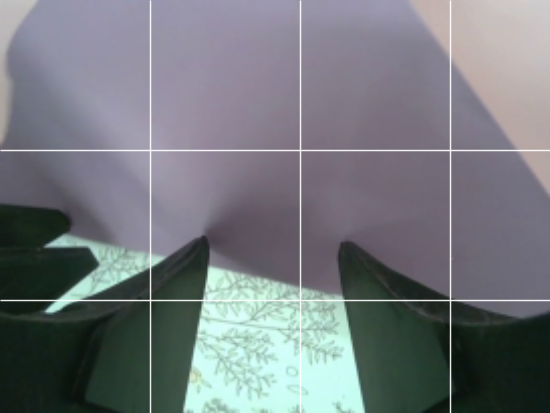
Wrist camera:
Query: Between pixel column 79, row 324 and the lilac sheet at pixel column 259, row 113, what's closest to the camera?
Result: pixel column 79, row 324
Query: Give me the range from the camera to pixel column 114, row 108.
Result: approx. 0.187 m
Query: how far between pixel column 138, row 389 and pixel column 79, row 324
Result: approx. 0.033 m
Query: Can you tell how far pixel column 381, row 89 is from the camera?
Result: approx. 0.154 m
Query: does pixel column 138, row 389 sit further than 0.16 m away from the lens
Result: no
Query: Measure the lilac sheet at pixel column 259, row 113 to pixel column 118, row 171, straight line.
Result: approx. 0.090 m
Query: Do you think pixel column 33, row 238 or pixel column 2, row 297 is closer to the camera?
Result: pixel column 2, row 297
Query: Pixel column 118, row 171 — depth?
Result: approx. 0.193 m
